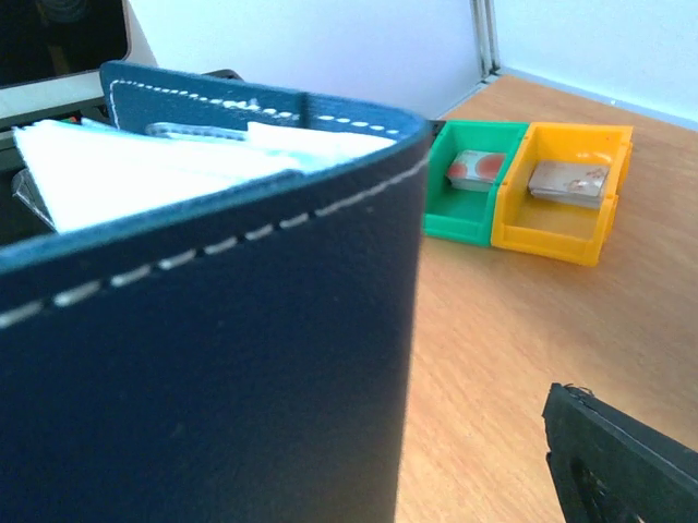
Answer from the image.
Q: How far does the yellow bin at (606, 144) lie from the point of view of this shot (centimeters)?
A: Close to 53 centimeters.
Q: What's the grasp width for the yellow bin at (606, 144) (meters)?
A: 0.12 meters, roughly.
